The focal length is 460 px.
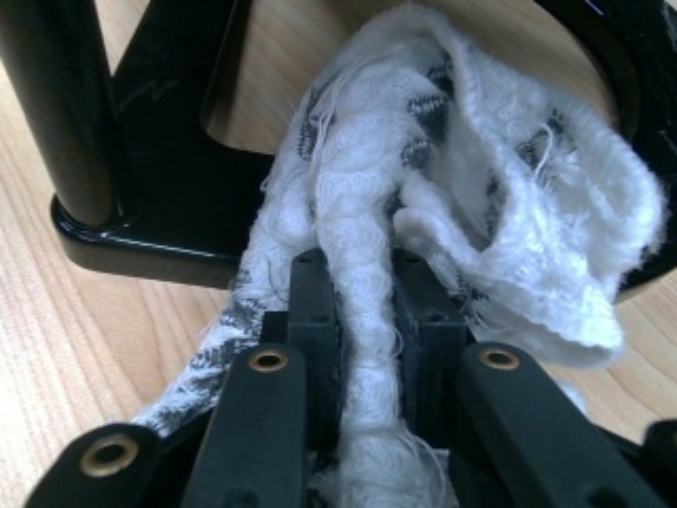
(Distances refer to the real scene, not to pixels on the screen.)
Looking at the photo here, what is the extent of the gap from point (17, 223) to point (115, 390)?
54 millimetres

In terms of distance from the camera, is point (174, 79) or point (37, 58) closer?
point (37, 58)

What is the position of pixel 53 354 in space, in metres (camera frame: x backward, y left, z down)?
(-0.102, 0.065, 0.023)

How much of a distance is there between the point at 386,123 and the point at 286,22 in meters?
0.120

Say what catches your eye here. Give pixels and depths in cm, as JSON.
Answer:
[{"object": "white frayed cloth", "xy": [493, 180], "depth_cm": 9.3}]

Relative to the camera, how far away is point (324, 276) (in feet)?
0.285

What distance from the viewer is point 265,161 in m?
0.116

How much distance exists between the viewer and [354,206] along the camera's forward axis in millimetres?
92

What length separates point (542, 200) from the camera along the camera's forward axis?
3.62 inches

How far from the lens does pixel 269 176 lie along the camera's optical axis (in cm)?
11.0

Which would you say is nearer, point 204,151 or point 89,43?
point 89,43

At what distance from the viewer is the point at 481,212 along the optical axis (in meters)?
0.094

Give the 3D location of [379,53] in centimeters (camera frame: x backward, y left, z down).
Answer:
(-10.9, -1.0, -4.7)

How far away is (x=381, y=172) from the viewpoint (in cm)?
9.5

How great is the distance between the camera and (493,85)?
0.100 metres

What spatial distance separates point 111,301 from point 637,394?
14.3 cm

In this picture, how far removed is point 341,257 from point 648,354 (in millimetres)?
107

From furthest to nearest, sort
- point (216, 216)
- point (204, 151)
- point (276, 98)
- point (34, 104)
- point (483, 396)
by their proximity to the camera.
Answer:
1. point (276, 98)
2. point (204, 151)
3. point (216, 216)
4. point (34, 104)
5. point (483, 396)
